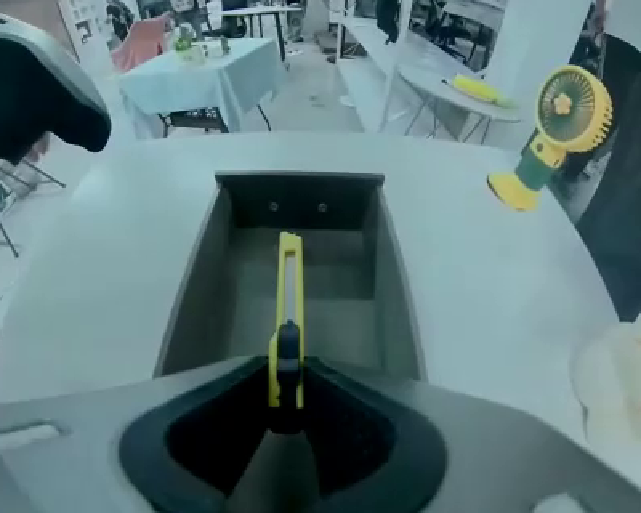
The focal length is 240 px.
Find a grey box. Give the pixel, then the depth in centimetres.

x=193, y=292, 11.0 cm

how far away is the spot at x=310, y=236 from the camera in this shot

approximately 18.0 cm

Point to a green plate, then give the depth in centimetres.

I can't spot any green plate.

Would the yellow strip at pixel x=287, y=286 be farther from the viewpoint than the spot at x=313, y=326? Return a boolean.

false

